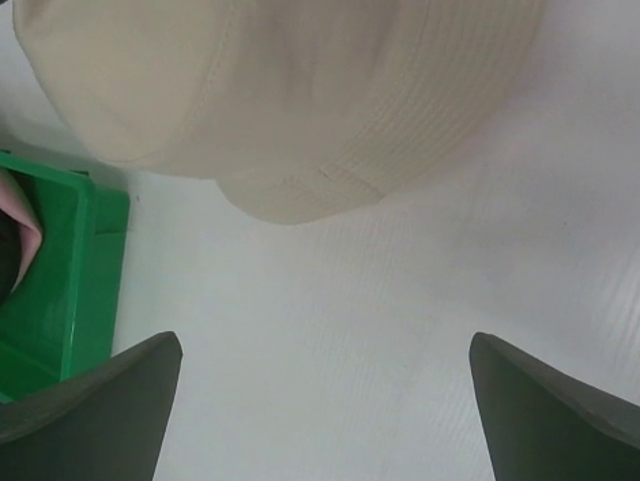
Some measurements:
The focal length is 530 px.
Prompt: Quick one: how much further out is pixel (189, 342) than pixel (445, 229)?
Response: 114mm

Prompt: How far does pixel (564, 57) lie from the point of view of this shot?
Response: 335mm

Prompt: Does pixel (413, 342) lie beyond 800mm of the camera?
Response: no

Prompt: Let me know the depth of pixel (83, 416).
Response: 91mm

Prompt: Which has the larger distance to the camera, pixel (569, 3) or pixel (79, 255)?
Response: pixel (79, 255)

Prompt: What is the true 3D distance from pixel (79, 255) to pixel (83, 416)?
Response: 403mm

Prompt: Calculate the distance from pixel (445, 229) to pixel (413, 342).
Response: 86mm

Prompt: Estimate the true distance between pixel (189, 342) and pixel (564, 57).
Response: 375mm

